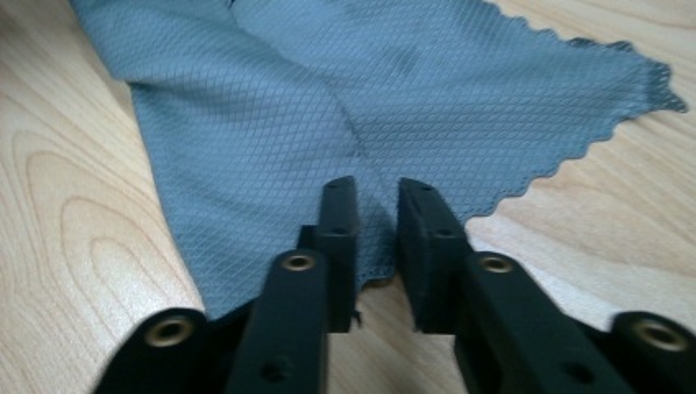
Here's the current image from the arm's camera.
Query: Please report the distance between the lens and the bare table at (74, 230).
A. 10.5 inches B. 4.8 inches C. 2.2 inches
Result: B. 4.8 inches
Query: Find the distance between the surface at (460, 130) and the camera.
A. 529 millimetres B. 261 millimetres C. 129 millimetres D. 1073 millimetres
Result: C. 129 millimetres
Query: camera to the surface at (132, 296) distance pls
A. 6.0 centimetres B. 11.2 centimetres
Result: B. 11.2 centimetres
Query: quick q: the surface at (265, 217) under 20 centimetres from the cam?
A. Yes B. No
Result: A. Yes
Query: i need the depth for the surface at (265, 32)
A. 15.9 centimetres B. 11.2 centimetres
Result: A. 15.9 centimetres
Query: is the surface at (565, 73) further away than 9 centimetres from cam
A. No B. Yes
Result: B. Yes
